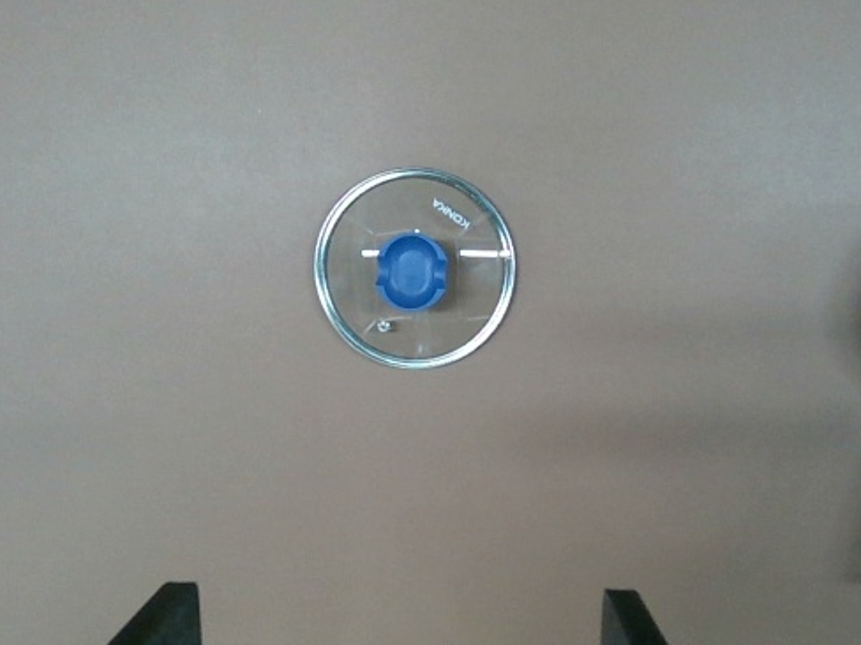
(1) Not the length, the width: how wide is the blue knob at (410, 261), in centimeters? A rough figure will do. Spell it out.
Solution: Five centimetres.
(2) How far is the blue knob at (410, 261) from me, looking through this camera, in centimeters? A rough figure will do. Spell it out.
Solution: Fifty-three centimetres.
